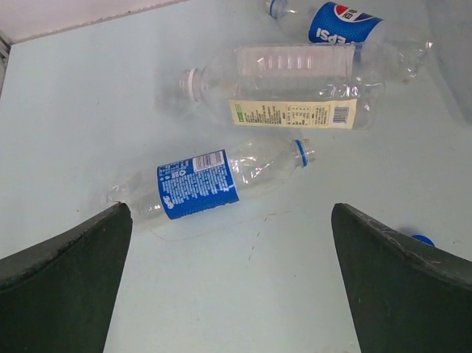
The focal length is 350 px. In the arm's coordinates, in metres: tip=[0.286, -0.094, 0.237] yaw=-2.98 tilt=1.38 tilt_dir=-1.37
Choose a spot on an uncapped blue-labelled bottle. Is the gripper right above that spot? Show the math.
Uncapped blue-labelled bottle: at (200, 183)
Spot straight below the gripper: (267, 293)
Offset right in the image ≈ -0.060 m
Offset up in the image ≈ 0.099 m
Image right, in the arm's axes = (cos(yaw), sin(yaw)) = (cos(-2.98), sin(-2.98)) = (-0.987, -0.161)
Image up, in the arm's axes = (-sin(yaw), cos(yaw)) = (0.161, -0.987)
Move = offset right × image right + offset up × image up = -0.060 × (-0.987, -0.161) + 0.099 × (0.161, -0.987) = (0.075, -0.088) m
Goal = tip + move = (0.286, -0.094) + (0.075, -0.088) = (0.361, -0.182) m
Length of the move = √(0.075² + (-0.088)²) = 0.116 m
Lined up (within 0.02 m)? 0.116 ≥ 0.02, so no
